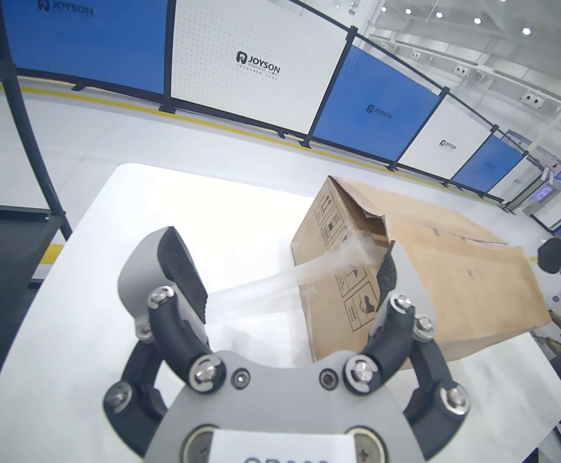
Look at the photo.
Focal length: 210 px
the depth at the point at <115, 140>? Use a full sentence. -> Measured from the camera, the point at <115, 140> is 1403 millimeters away.
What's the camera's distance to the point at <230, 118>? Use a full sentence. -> The distance between the camera and the point at <230, 118> comes out to 2142 millimeters.
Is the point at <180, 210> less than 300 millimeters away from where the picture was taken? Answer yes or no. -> No.
